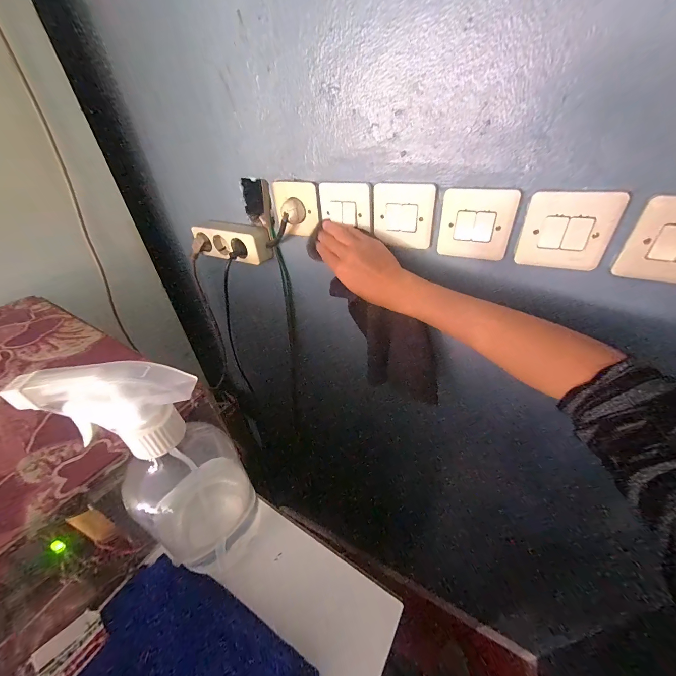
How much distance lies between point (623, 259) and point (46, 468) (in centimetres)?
54.4

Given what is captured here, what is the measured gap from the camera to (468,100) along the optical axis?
0.296 meters

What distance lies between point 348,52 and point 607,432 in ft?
1.509

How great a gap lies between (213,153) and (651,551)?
70.0 cm

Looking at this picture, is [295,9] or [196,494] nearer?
[196,494]

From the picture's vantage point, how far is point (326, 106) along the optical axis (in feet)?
1.189

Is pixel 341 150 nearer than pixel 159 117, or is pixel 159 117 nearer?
pixel 341 150

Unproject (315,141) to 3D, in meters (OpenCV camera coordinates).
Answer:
(-0.031, -0.269, 0.395)

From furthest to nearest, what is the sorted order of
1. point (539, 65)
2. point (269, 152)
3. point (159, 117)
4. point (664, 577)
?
point (159, 117), point (269, 152), point (539, 65), point (664, 577)

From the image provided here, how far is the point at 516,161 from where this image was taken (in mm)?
303

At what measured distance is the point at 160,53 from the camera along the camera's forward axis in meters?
0.418

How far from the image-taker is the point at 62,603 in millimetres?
230

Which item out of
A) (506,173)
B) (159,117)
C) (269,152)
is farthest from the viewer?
(159,117)

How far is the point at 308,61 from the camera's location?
0.345 m

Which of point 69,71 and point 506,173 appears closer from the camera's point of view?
point 506,173

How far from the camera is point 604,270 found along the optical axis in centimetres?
31.4

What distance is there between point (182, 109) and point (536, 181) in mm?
518

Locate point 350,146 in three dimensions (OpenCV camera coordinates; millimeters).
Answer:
(16, -248, 373)

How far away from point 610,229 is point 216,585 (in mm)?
488

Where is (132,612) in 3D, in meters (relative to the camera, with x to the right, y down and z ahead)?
(-0.155, 0.208, 0.219)

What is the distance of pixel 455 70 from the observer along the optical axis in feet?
0.947

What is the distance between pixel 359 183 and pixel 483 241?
0.575 ft

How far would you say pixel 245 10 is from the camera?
1.132ft
